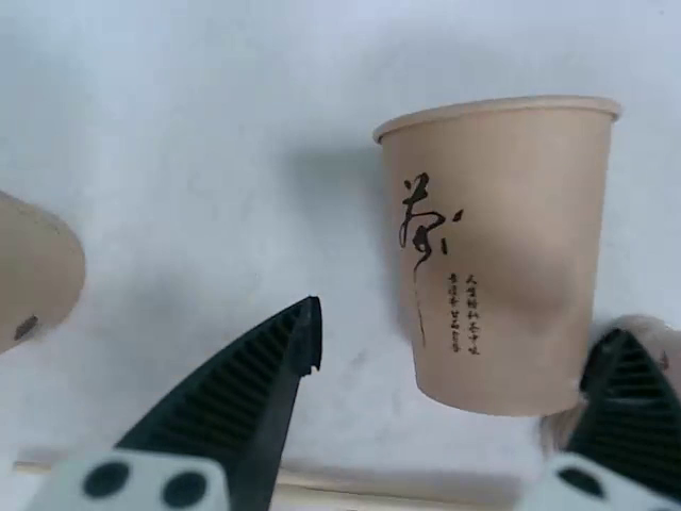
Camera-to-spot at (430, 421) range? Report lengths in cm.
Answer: The depth is 18.8 cm.
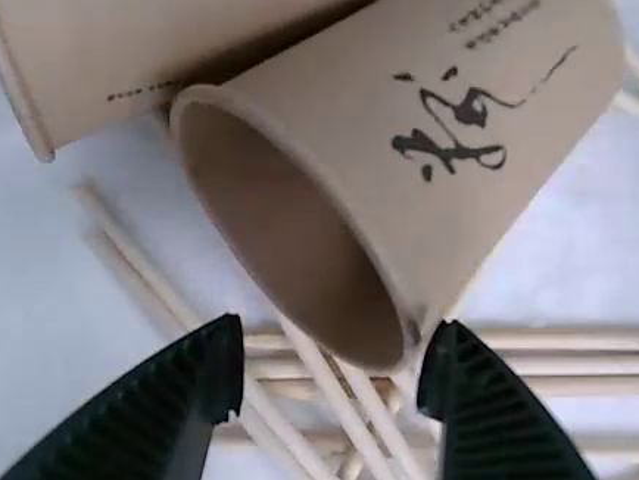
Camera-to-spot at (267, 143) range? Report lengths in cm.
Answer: The depth is 17.9 cm.
